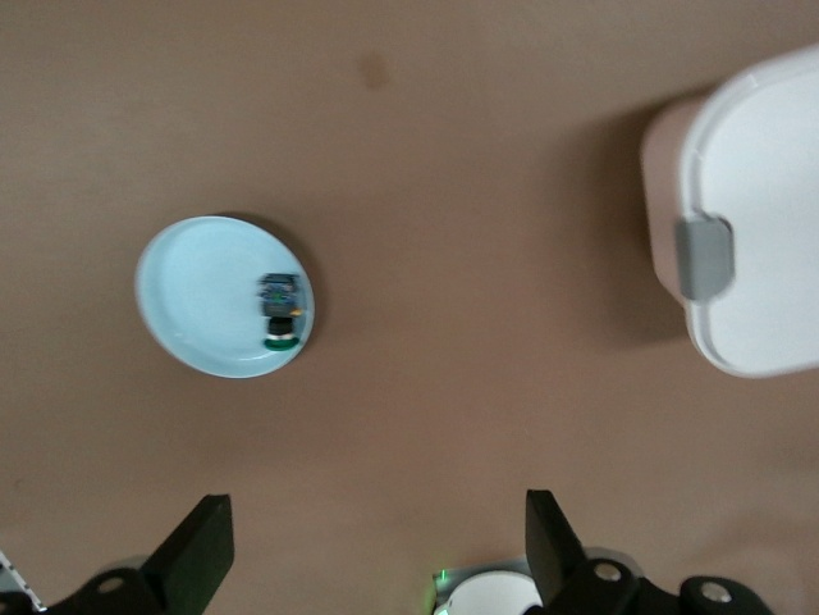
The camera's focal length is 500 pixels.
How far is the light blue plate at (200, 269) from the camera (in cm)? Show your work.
Physical size ≈ 18.8 cm
Opposite edges: (137, 297), (312, 297)
Apparent size = 312 − 137 = 175 px
Depth = focal length × physical size / apparent size = 500 × 18.8 / 175 = 53.7 cm
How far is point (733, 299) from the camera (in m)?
0.375
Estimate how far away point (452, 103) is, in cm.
46.6
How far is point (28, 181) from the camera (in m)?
0.500
